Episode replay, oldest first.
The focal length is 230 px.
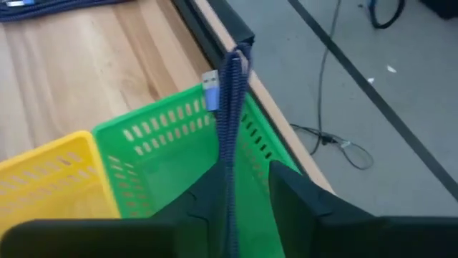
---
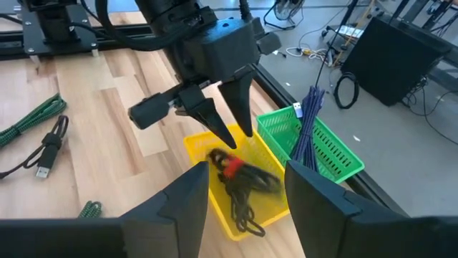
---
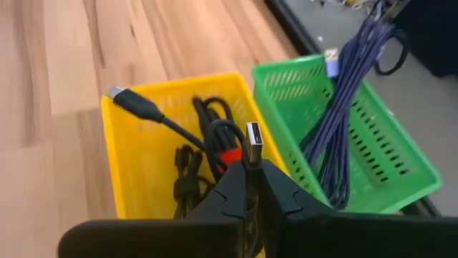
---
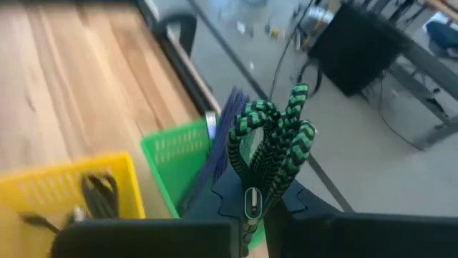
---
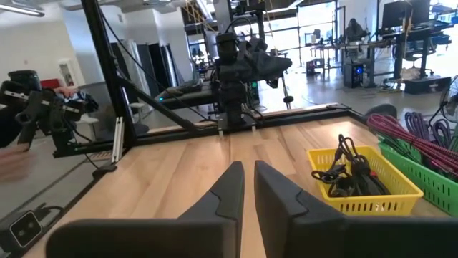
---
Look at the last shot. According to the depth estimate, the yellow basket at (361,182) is 329mm from the camera.
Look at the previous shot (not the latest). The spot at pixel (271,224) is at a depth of 77mm.
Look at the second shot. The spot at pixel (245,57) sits 196mm from the camera.
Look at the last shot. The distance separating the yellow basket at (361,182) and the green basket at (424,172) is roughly 83mm.
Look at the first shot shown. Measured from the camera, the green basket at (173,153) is 206mm away.
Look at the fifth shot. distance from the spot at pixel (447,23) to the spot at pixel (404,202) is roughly 4952mm
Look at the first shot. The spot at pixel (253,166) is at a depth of 199mm.
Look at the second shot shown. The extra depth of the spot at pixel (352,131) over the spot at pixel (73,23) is 1332mm.
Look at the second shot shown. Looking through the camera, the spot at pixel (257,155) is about 361mm away.
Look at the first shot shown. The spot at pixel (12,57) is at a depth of 236mm.
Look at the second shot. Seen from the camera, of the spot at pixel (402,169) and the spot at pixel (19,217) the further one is the spot at pixel (402,169).
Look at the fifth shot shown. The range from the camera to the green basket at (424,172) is 318mm.
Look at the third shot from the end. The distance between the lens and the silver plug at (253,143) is 89mm.
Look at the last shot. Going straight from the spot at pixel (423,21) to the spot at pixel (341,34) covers 1233mm.
